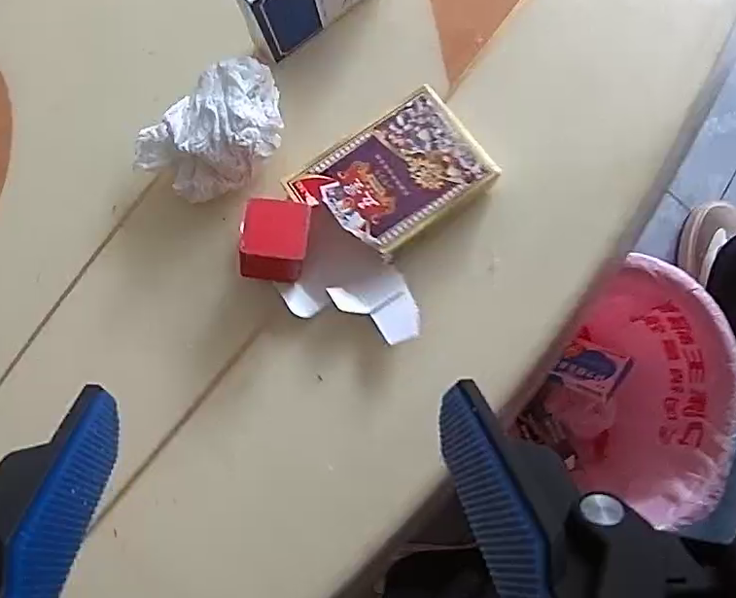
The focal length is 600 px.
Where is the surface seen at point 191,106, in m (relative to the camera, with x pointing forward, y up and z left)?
(0.273, 0.094, 0.086)

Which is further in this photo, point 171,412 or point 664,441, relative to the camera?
point 664,441

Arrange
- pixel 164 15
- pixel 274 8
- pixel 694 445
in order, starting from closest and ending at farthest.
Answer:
pixel 274 8, pixel 164 15, pixel 694 445

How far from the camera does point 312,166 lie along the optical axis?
0.287 metres

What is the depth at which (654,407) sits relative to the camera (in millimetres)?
591

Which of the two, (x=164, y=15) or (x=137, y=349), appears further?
(x=164, y=15)

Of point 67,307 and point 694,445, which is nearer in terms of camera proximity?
point 67,307

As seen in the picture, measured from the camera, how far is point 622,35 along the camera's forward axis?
0.308m

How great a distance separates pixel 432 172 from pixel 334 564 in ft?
0.652

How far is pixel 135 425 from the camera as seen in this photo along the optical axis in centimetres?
29.7

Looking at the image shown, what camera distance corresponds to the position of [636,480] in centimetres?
56.2

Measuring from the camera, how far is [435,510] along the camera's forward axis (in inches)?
11.67

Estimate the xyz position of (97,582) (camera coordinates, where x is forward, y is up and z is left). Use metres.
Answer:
(0.286, -0.164, 0.145)

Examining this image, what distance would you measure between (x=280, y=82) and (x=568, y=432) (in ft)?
1.782

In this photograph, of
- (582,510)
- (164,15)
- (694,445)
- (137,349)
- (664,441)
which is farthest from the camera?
(664,441)

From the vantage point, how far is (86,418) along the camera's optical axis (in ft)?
0.323

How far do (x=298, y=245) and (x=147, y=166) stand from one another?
0.331 ft

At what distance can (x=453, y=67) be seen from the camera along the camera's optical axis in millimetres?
312

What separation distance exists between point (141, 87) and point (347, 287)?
0.177 m

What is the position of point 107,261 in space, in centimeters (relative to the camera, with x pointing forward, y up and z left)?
(31.1, 2.0, 14.5)

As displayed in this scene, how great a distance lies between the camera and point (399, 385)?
0.291 meters

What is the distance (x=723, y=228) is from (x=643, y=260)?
0.309m

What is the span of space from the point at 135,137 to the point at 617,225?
27.4 cm
